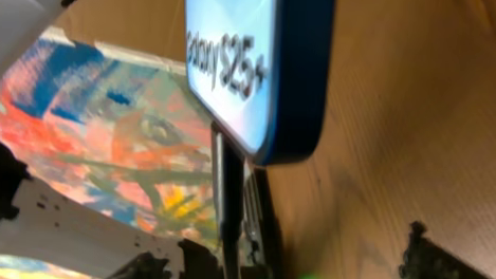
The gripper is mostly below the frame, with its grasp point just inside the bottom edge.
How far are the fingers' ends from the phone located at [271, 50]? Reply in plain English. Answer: Close to 72 mm.
